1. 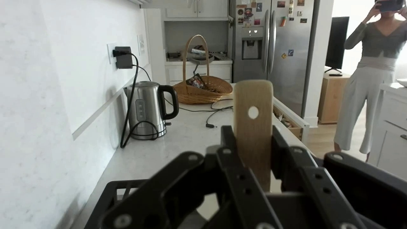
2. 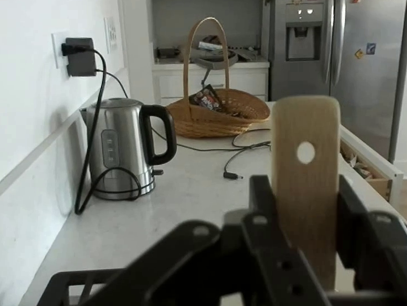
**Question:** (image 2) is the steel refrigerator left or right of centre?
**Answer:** right

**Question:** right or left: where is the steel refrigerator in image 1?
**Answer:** right

